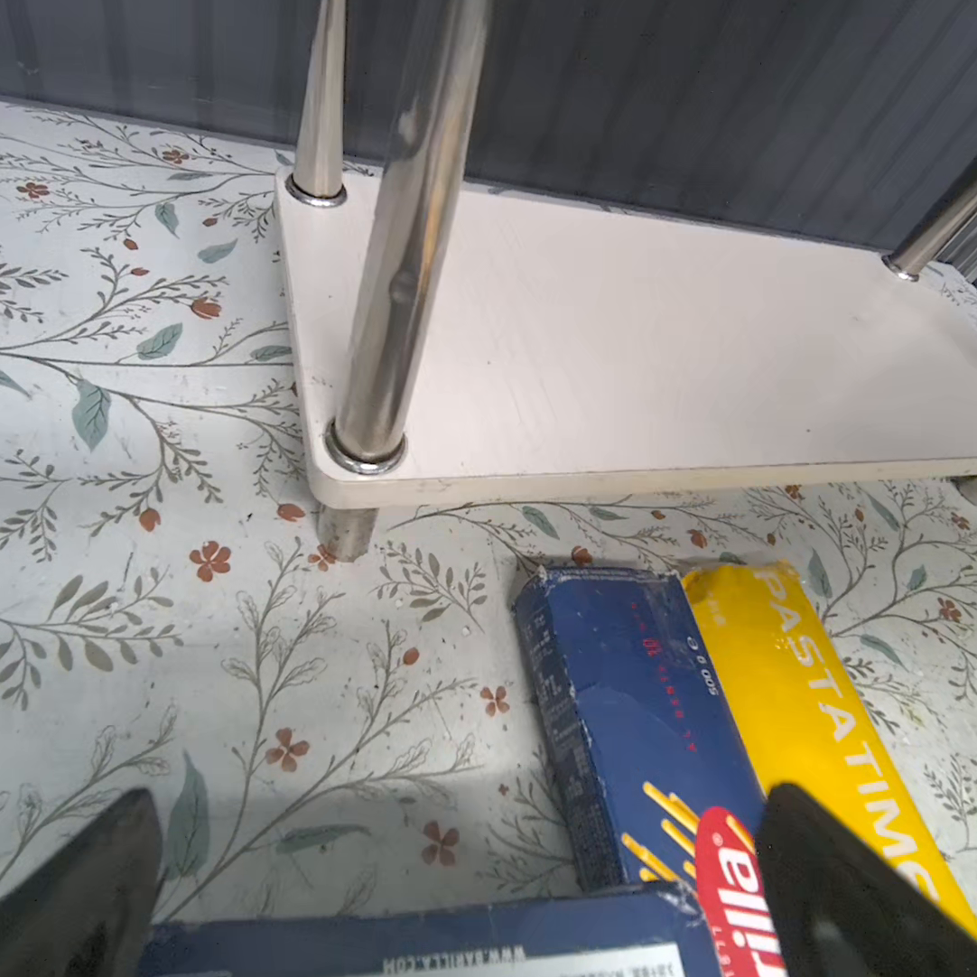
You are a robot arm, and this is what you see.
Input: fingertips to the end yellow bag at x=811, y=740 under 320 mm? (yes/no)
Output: Yes.
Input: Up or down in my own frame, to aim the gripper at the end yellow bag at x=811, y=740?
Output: Down.
